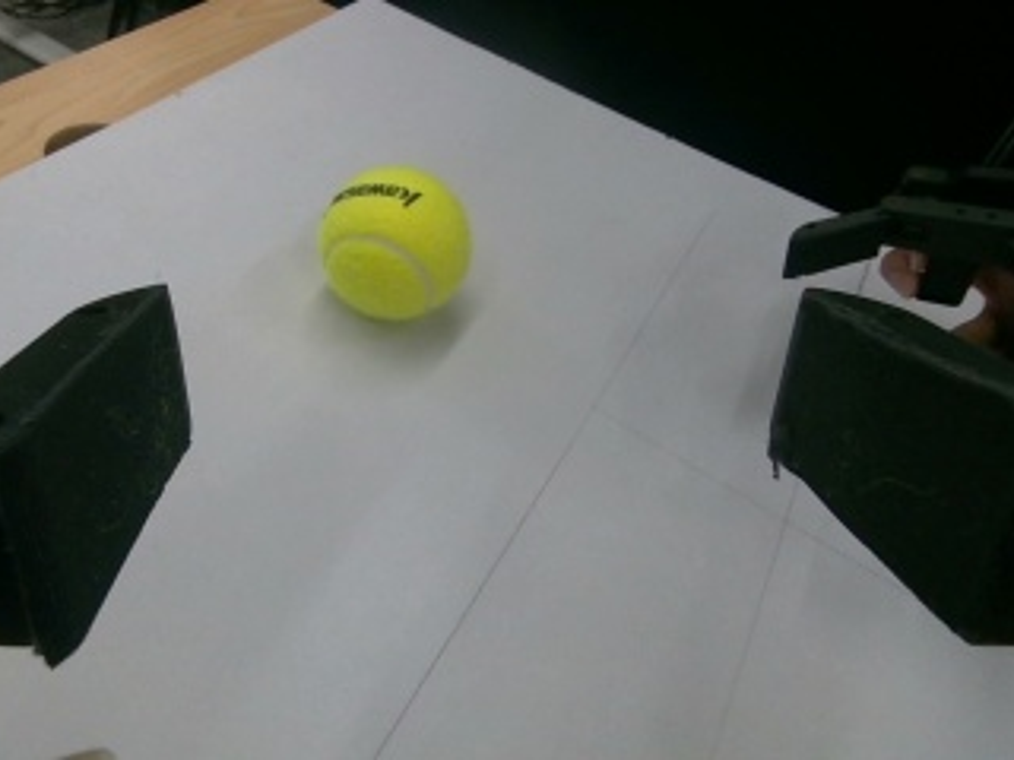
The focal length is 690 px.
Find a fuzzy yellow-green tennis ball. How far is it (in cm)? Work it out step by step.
Location: (394, 226)
Edges: (396, 166), (396, 318)
Size in the image = 318 − 166 = 152 px
Actual size ≈ 6.3 cm
Depth = focal length × actual size / size in the image = 690 × 6.3 / 152 = 28.6 cm
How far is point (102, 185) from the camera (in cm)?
34.5
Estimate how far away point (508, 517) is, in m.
0.268
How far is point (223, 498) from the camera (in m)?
0.252
